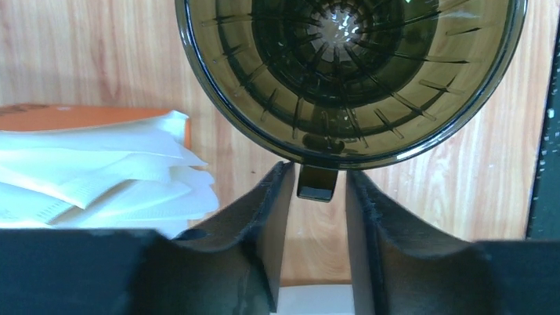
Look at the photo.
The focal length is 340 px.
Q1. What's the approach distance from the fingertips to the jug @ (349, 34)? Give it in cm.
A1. About 8.9cm.

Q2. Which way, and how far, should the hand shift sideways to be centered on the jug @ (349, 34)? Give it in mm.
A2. 19mm to the right.

